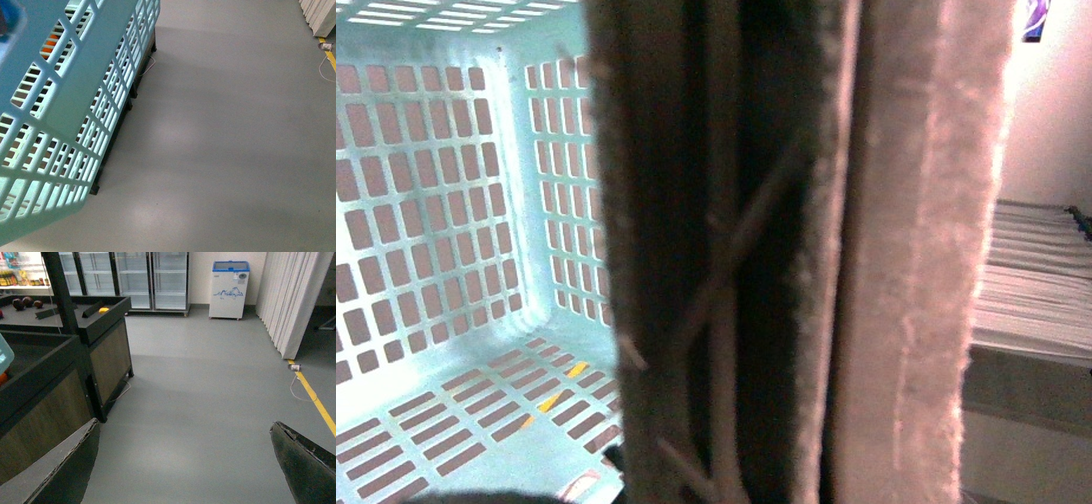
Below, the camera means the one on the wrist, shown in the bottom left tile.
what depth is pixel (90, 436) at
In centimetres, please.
It's roughly 8.7 cm from the lens.
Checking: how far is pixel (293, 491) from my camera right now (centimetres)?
Approximately 8.5 cm.
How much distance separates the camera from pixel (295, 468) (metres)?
0.083 m.
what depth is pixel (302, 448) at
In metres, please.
Roughly 0.079 m from the viewpoint.
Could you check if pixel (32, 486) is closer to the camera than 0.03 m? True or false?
false
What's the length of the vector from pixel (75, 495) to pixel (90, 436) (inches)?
~0.9 in
